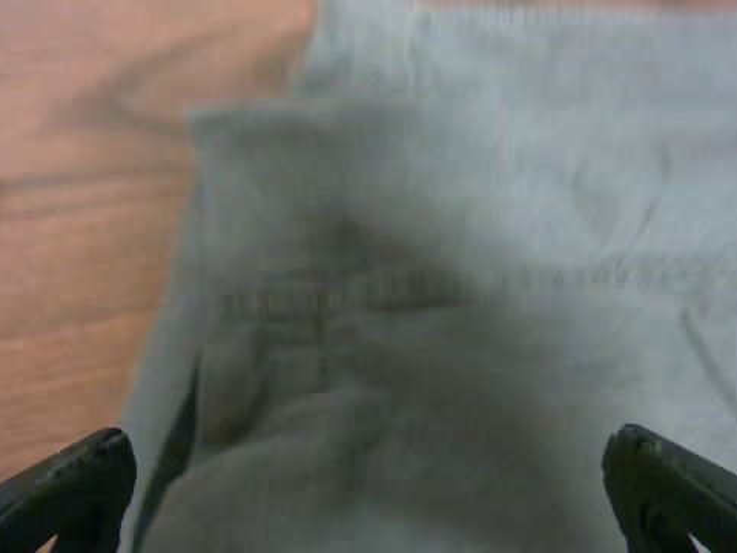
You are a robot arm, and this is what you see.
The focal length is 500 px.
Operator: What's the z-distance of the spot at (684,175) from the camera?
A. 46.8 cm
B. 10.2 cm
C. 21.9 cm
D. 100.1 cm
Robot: C
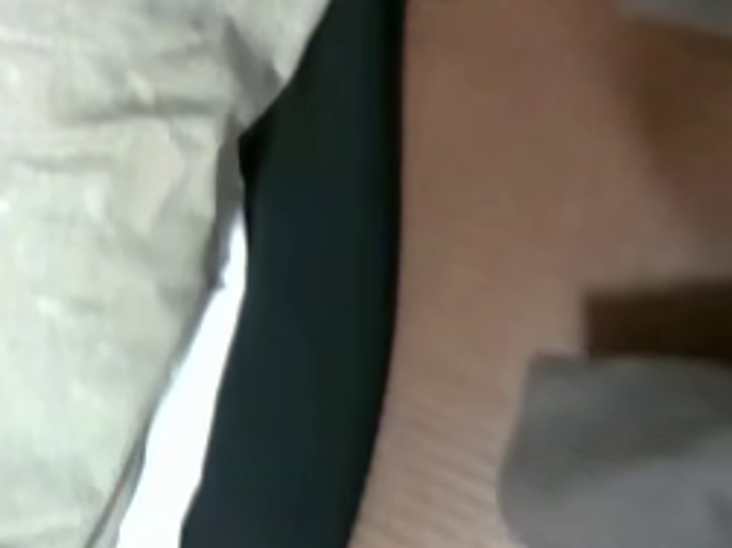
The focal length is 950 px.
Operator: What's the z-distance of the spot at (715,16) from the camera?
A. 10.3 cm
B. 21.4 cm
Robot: B
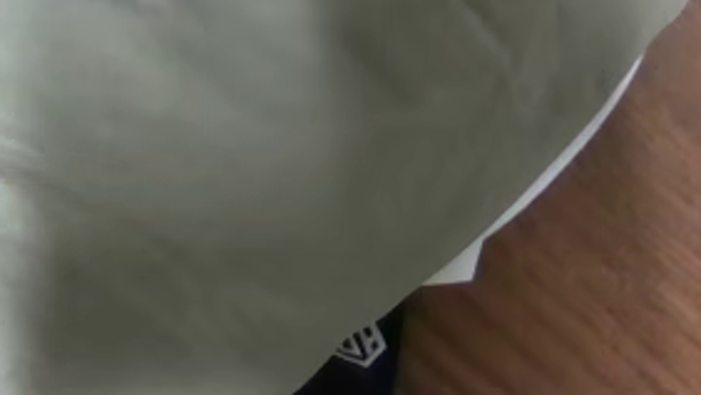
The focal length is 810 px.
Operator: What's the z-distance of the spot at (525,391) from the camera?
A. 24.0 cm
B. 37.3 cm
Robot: A
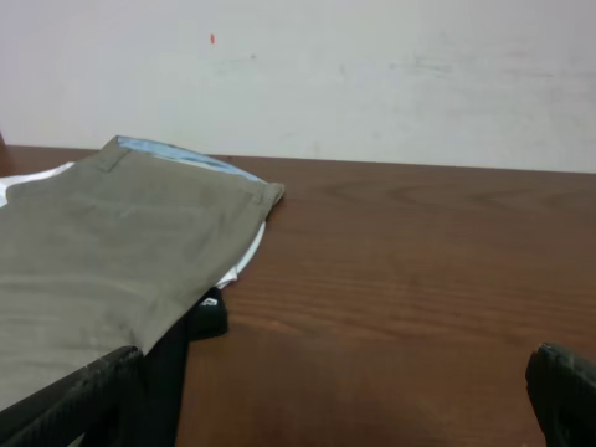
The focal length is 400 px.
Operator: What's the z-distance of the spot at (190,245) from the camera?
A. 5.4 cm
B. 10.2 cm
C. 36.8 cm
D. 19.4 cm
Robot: C
